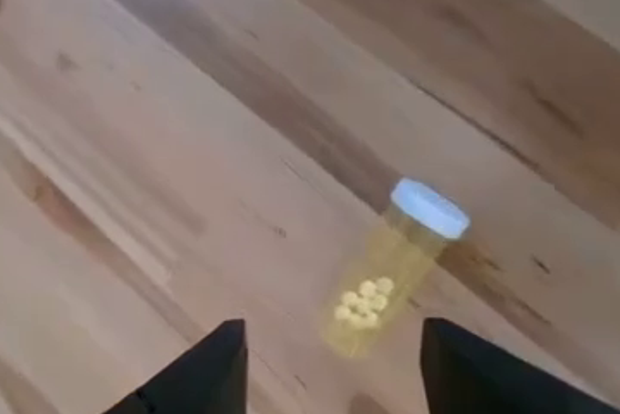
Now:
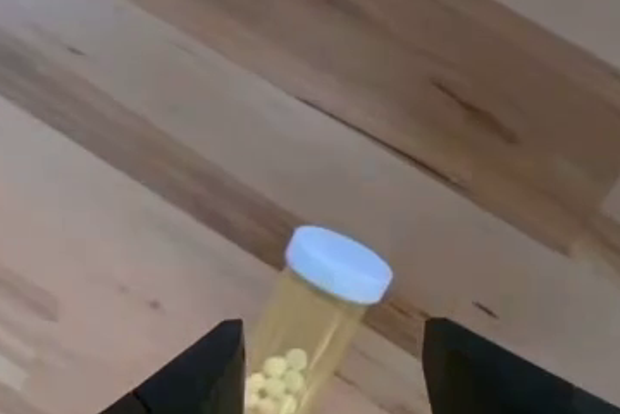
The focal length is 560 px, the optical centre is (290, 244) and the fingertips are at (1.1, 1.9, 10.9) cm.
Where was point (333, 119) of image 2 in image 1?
[438, 102]
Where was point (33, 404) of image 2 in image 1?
[172, 299]
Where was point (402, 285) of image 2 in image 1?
[474, 236]
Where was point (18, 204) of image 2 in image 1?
[189, 144]
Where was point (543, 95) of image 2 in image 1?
[608, 100]
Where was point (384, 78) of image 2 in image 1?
[482, 75]
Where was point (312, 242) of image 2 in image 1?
[409, 191]
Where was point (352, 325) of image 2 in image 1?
[429, 263]
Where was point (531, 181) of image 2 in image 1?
[590, 166]
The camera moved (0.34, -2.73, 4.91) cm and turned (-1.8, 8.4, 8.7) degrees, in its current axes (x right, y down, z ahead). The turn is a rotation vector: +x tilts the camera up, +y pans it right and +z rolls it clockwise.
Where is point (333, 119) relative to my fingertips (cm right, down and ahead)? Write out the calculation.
In image 1: (438, 102)
Lens distortion: small
Without the rotation = (438, 102) rotated by (1.8, -8.4, -8.7) degrees = (330, 73)
Parallax in y = 73 - 119 = -46 px
Pixels from centre = 73 - 244 = -171 px
Depth = (focal length × move down - pixels from centre × move ahead) / parallax = (560 × (-2.73) - (-171) × 4.91) / (-46) = (-1528.8 - (-839.61)) / (-46) = -689.19 / (-46) = 15.0 cm
Right of the camera = (x - centre x) × depth / focal length = (333 - 290) × 15.0 / 560 = 1.2 cm
Down from the camera = (y - centre y) × depth / focal length = (119 - 244) × 15.0 / 560 = -3.3 cm
From the fingertips = (right, down, depth) - fingertips = (1.2, -3.3, 15.0) - (1.1, 1.9, 10.9) = (0.1, -5.2, 4.1) cm
Between the fingers? no
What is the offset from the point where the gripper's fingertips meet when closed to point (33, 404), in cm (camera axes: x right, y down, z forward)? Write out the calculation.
In image 1: (172, 299)
Lens distortion: small
Without the rotation = (172, 299) rotated by (1.8, -8.4, -8.7) degrees = (93, 308)
Parallax in y = 308 - 404 = -96 px
Pixels from centre = 308 - 244 = 64 px
Depth = (focal length × move down - pixels from centre × move ahead) / parallax = (560 × (-2.73) - 64 × 4.91) / (-96) = (-1528.8 - 314.24) / (-96) = -1843.04 / (-96) = 19.2 cm
Right of the camera = (x - centre x) × depth / focal length = (33 - 290) × 19.2 / 560 = -8.8 cm
Down from the camera = (y - centre y) × depth / focal length = (404 - 244) × 19.2 / 560 = 5.5 cm
From the fingertips = (right, down, depth) - fingertips = (-8.8, 5.5, 19.2) - (1.1, 1.9, 10.9) = (-9.9, 3.6, 8.3) cm
Between the fingers? no
